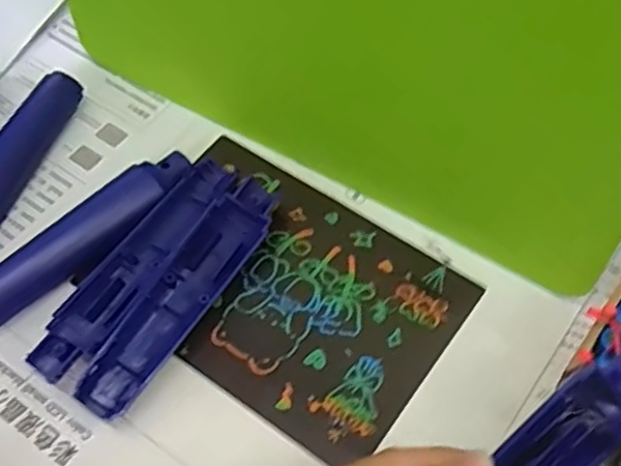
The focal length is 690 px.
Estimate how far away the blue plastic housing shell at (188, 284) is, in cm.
41.4
